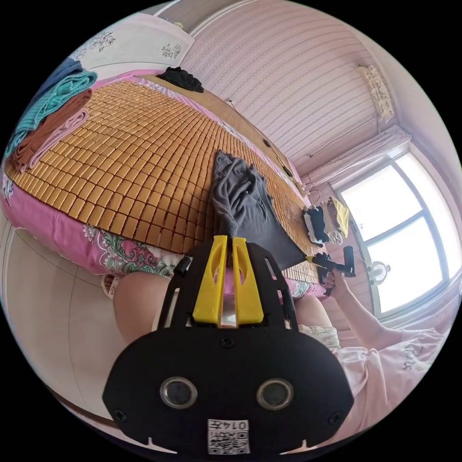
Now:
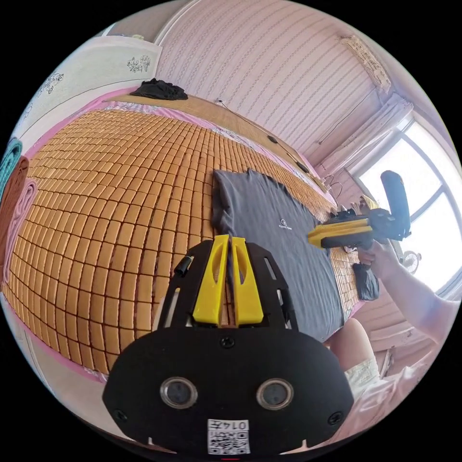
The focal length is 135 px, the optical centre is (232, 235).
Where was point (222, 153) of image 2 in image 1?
[221, 140]
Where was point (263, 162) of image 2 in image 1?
[252, 156]
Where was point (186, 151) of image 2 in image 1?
[196, 133]
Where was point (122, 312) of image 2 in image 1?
[141, 194]
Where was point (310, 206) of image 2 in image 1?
[284, 199]
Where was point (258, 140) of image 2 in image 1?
[253, 140]
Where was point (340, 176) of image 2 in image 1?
[322, 189]
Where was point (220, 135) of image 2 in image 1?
[222, 128]
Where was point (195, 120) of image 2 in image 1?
[206, 111]
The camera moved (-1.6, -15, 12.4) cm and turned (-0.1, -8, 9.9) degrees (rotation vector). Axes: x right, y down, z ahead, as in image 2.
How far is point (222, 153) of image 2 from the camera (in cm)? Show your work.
Match in image 1: (221, 140)
Lens distortion: too large to triangulate
Depth by eye ≈ 43.2 cm
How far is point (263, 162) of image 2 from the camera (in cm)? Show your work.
Match in image 1: (252, 156)
Lens distortion: too large to triangulate
Depth by eye ≈ 57.8 cm
